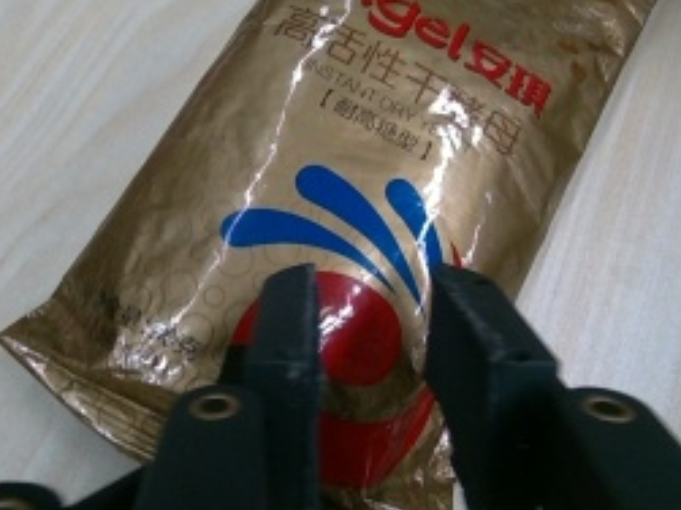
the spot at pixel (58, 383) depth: 112 mm.
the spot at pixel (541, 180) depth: 137 mm.
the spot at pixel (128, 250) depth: 117 mm.
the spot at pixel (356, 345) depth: 112 mm.
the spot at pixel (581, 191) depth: 156 mm.
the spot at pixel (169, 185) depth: 121 mm.
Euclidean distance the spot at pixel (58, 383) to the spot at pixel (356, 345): 59 mm.
